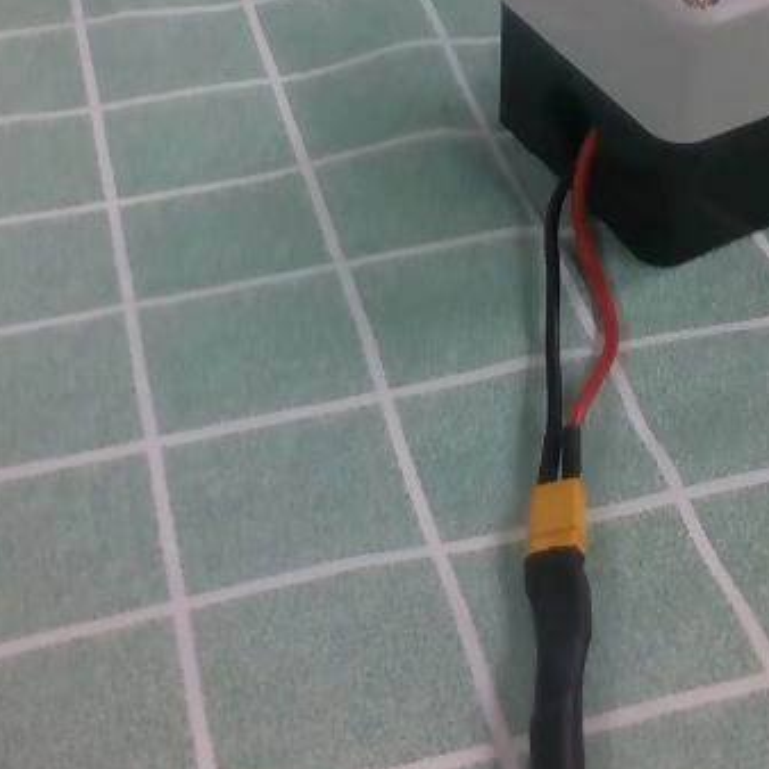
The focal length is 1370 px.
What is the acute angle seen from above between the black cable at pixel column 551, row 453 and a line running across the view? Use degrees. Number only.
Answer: 83
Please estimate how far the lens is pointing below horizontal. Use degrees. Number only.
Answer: 48
